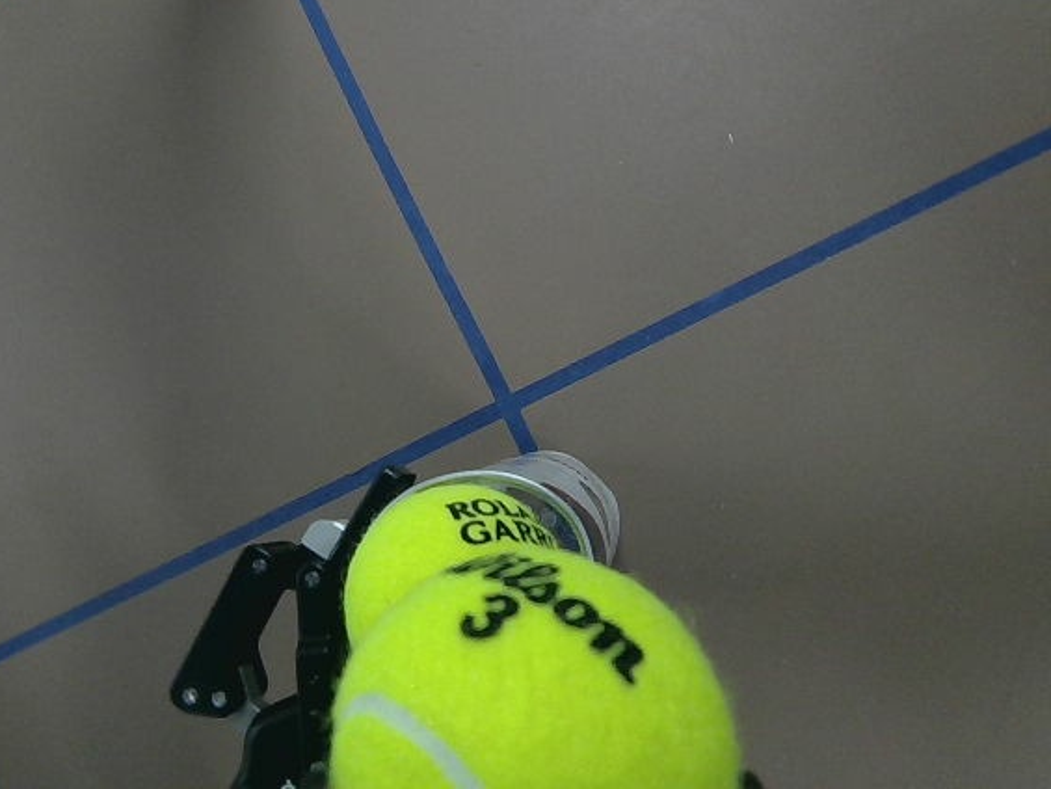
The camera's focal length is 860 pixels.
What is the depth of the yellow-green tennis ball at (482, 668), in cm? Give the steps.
Actual size ≈ 6.0 cm
Edge pixels: (346, 668), (711, 668)
Apparent size = 711 - 346 = 365 px
Depth = focal length * actual size / apparent size = 860 * 6.0 / 365 = 14.1 cm
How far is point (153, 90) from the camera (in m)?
0.549
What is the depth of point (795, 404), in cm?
44.5
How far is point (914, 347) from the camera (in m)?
0.434
